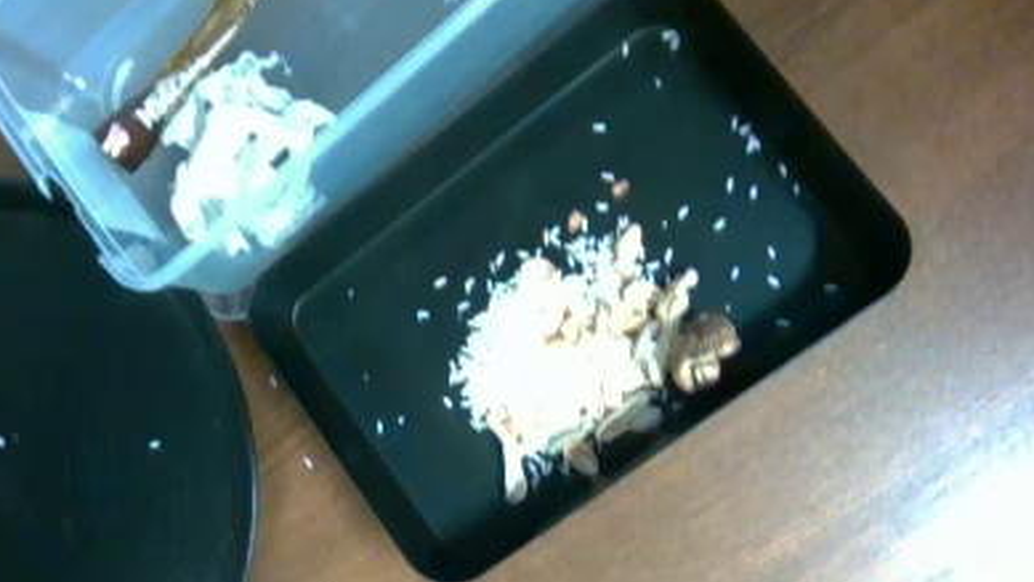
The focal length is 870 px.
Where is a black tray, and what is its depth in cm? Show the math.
Pixel: (511, 166)
Edges: (328, 435), (802, 106)
Size in pixels = √((802 − 328)² + (435 − 106)²) = 577 px
Real size ≈ 27.7 cm
Depth = focal length × real size / size in pixels = 870 × 27.7 / 577 = 41.8 cm
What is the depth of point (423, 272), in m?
0.459
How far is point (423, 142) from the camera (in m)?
0.439
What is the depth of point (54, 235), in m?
0.510
